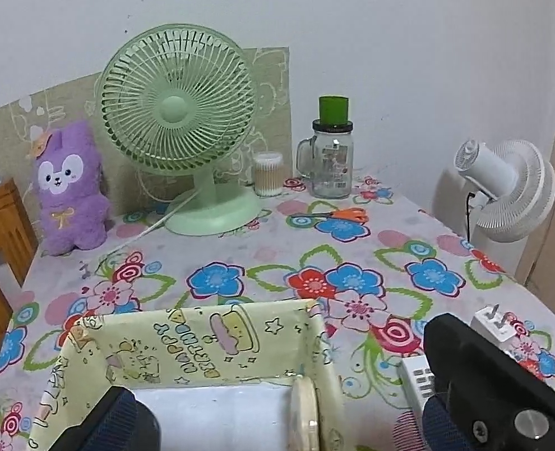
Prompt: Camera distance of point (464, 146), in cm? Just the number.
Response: 75.5

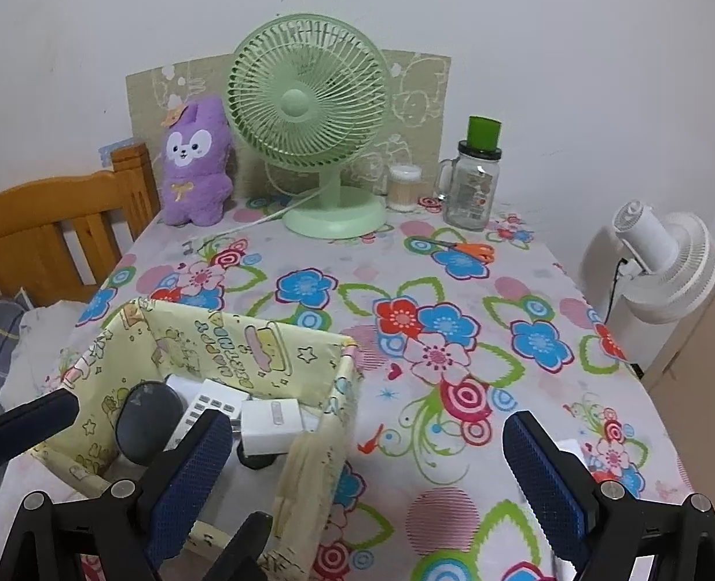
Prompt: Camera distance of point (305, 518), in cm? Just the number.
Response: 14.2

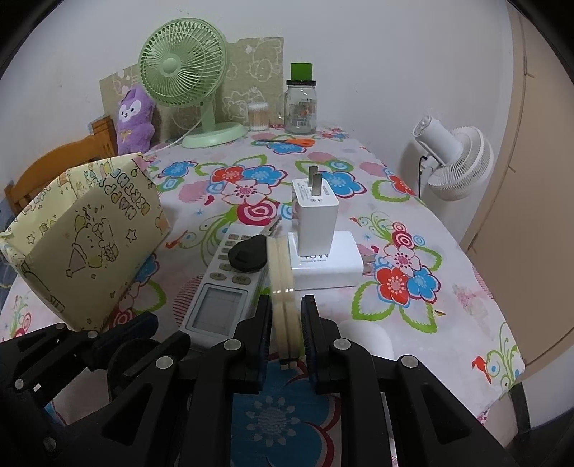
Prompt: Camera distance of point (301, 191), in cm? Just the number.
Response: 14.6

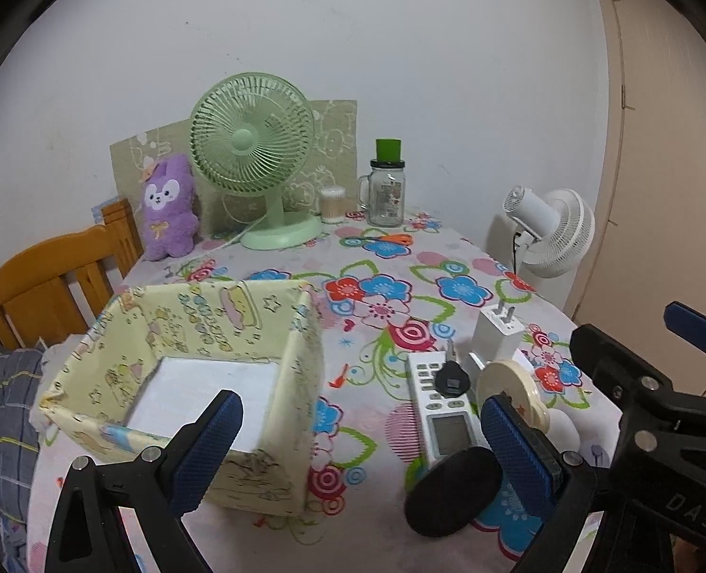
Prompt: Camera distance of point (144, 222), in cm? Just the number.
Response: 49.5

